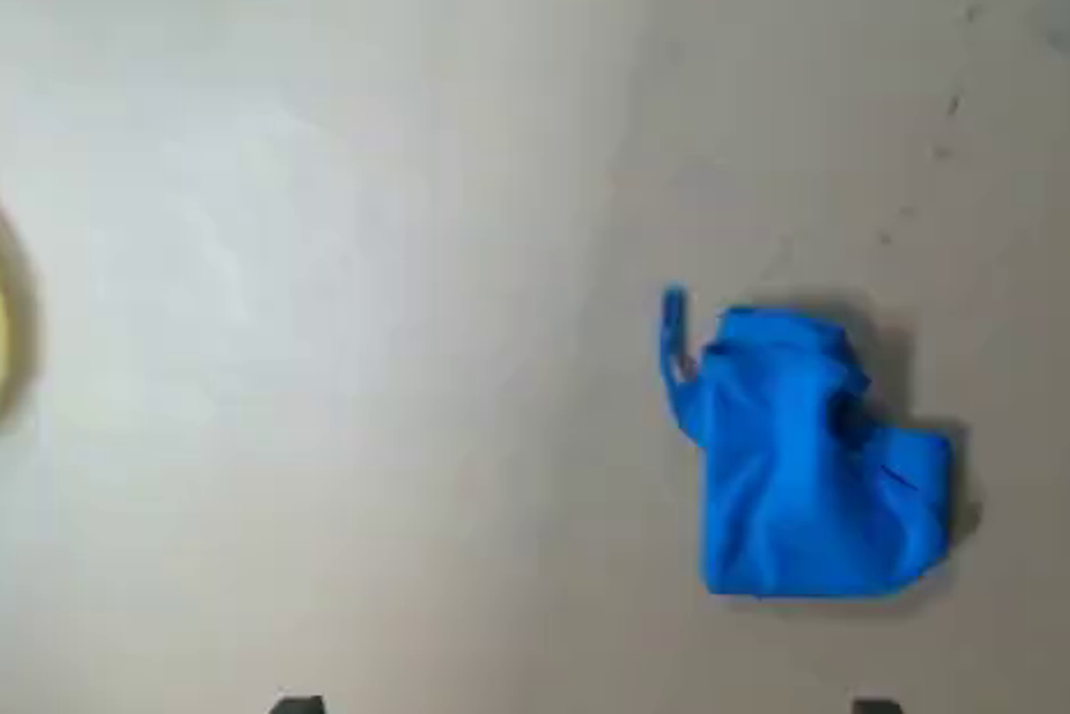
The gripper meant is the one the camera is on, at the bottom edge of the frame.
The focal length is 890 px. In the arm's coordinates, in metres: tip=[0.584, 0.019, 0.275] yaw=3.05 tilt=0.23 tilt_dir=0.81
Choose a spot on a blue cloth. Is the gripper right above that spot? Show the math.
Blue cloth: pixel (792, 473)
Going straight down, the gripper lands at: (709, 351)
Error right in the image ≈ 0.038 m
Error up in the image ≈ -0.053 m
Image right, in the arm's axes = (cos(yaw), sin(yaw)) = (cos(3.05), sin(3.05)) = (-0.996, 0.091)
Image up, in the arm's axes = (-sin(yaw), cos(yaw)) = (-0.091, -0.996)
Move = error right · image right + error up · image up = 0.038 · (-0.996, 0.091) + (-0.053) · (-0.091, -0.996) = (-0.033, 0.056) m
New position = tip + move = (0.584, 0.019) + (-0.033, 0.056) = (0.551, 0.075) m
Length of the move = √((-0.033)² + 0.056²) = 0.065 m
Lined up (within 0.02 m)? 0.065 ≥ 0.02, so no
